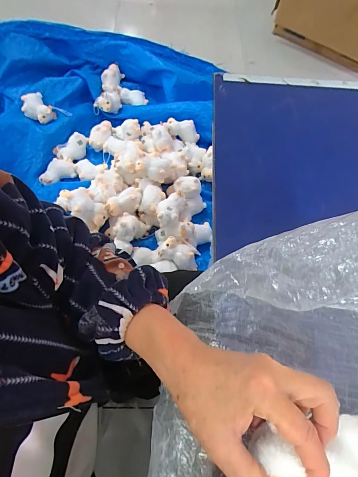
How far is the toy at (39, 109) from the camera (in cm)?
100.9
